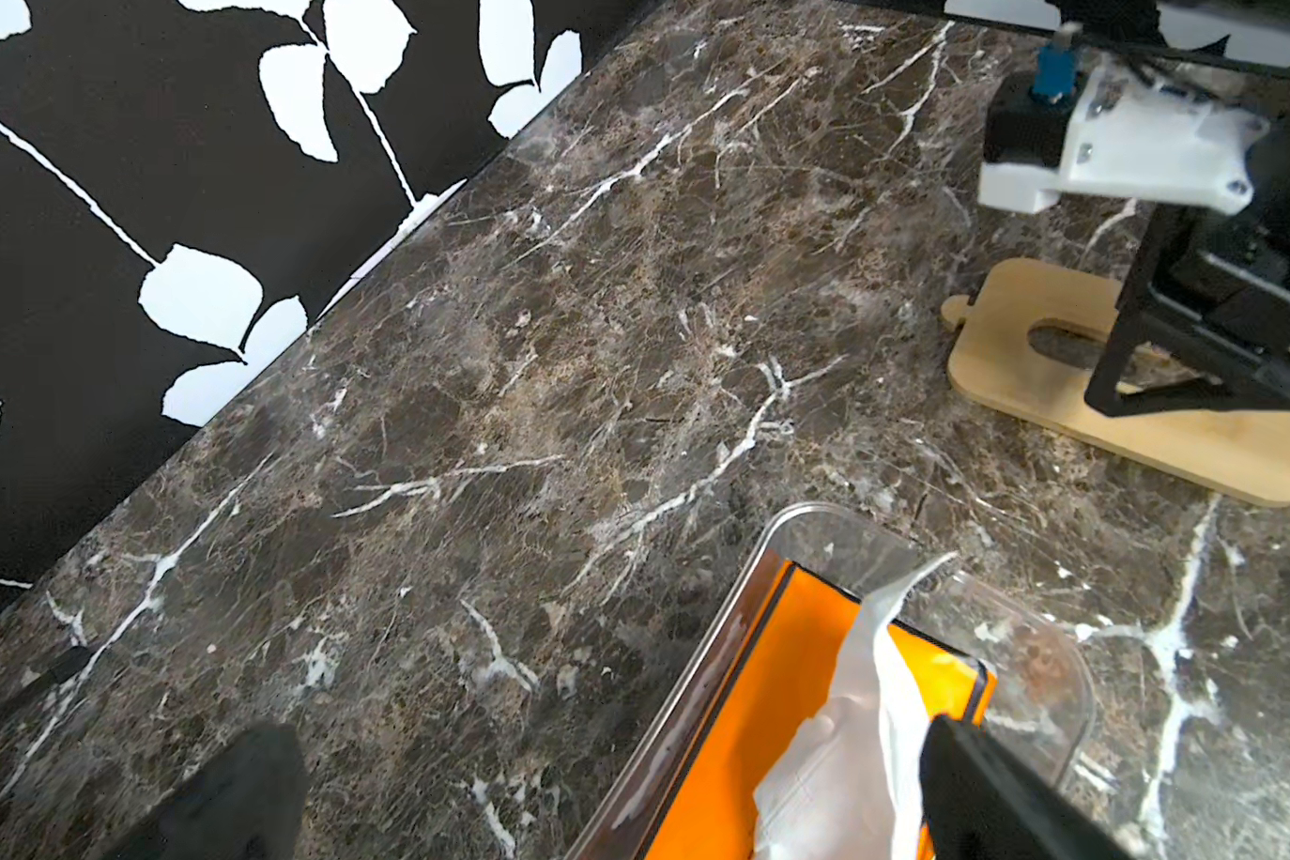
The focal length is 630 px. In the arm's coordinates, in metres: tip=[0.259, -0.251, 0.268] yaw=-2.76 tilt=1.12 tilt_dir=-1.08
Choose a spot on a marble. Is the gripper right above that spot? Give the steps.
Marble: at (428, 561)
Going straight down, the gripper lands at: (716, 833)
Gap right in the image ≈ -0.178 m
Gap up in the image ≈ 0.146 m
Image right, in the arm's axes = (cos(yaw), sin(yaw)) = (cos(-2.76), sin(-2.76)) = (-0.928, -0.372)
Image up, in the arm's axes = (-sin(yaw), cos(yaw)) = (0.372, -0.928)
Move = gap right × image right + gap up × image up = -0.178 × (-0.928, -0.372) + 0.146 × (0.372, -0.928) = (0.219, -0.069) m
New position = tip + move = (0.259, -0.251) + (0.219, -0.069) = (0.478, -0.320) m
Distance to move = √(0.219² + (-0.069)²) = 0.230 m
Lined up (within 0.02 m)? 0.230 ≥ 0.02, so no
